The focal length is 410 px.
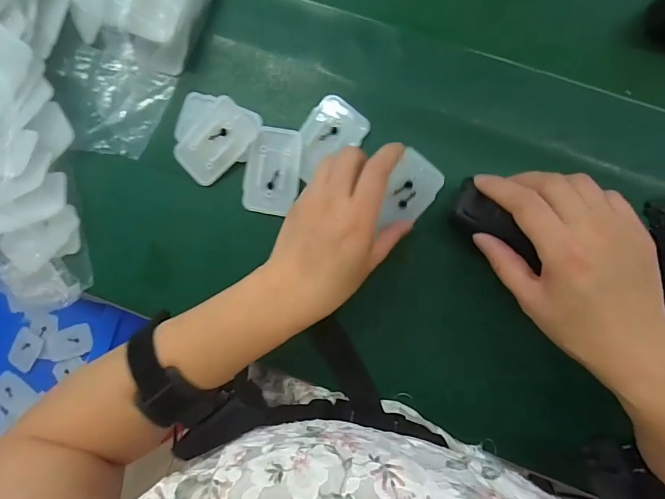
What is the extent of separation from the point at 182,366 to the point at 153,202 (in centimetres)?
15.9

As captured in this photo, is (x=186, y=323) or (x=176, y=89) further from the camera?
(x=176, y=89)

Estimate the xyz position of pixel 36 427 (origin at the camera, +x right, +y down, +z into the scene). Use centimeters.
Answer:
(-18.2, 10.9, 25.2)

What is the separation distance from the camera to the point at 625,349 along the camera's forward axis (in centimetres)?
22.0

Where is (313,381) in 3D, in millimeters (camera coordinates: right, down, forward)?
(-17, 113, 351)

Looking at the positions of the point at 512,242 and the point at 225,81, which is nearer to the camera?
the point at 512,242

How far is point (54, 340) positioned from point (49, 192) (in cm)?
38.6

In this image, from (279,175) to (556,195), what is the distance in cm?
20.2

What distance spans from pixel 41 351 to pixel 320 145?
0.569 metres

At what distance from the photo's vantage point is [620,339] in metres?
0.220

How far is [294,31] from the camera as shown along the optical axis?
32.8 cm

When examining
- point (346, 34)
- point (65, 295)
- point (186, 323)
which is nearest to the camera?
point (186, 323)

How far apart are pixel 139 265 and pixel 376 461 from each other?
0.268m

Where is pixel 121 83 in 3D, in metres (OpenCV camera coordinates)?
(-0.180, -0.142, 0.350)

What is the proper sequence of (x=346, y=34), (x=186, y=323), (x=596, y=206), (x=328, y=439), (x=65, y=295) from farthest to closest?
(x=65, y=295) → (x=346, y=34) → (x=186, y=323) → (x=596, y=206) → (x=328, y=439)

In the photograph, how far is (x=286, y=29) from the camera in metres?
0.328

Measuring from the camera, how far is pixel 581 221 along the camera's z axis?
0.232m

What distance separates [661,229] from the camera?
308mm

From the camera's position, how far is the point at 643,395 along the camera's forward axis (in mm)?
221

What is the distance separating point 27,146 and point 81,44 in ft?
0.325

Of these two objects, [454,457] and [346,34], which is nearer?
[454,457]

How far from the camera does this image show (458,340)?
357 mm

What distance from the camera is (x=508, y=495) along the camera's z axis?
0.206m
